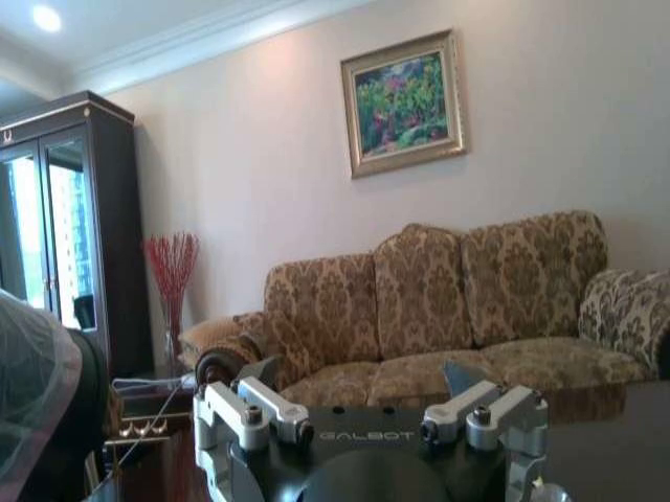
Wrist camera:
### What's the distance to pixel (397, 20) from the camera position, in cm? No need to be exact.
around 244 centimetres

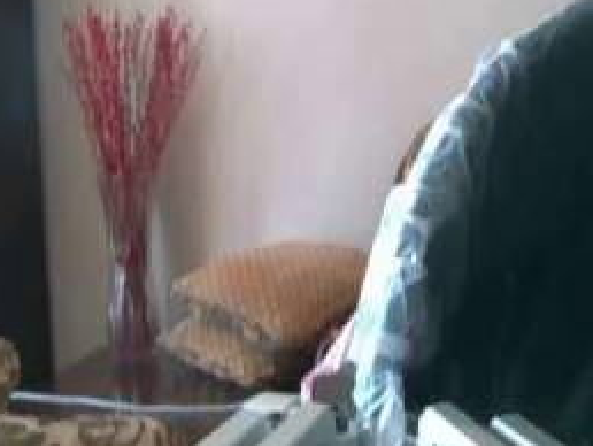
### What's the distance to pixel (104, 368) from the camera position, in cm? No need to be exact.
around 211 centimetres

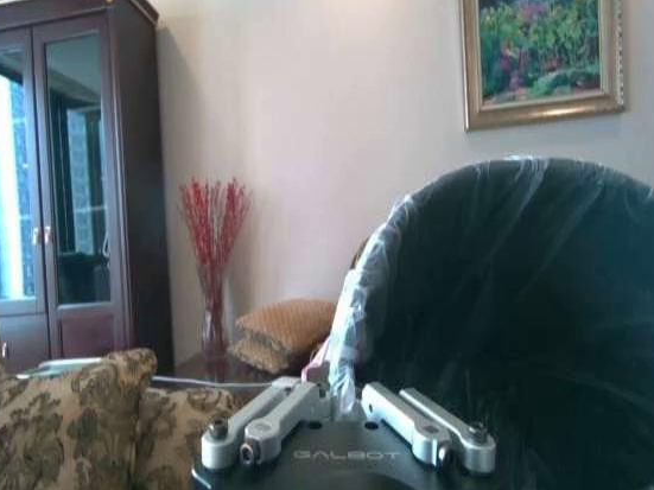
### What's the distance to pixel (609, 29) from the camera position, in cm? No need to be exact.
around 208 centimetres

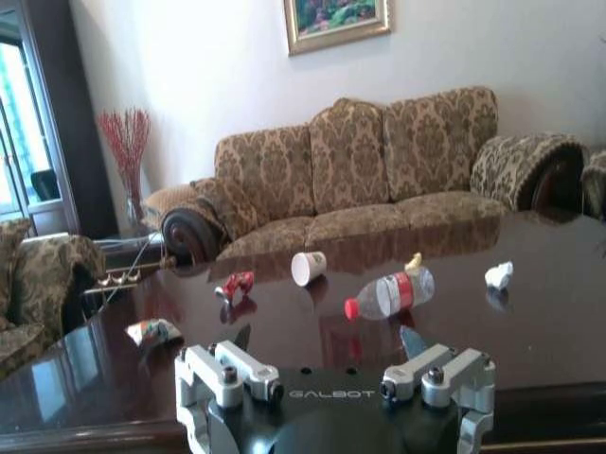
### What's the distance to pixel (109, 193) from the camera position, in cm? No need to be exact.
around 282 centimetres

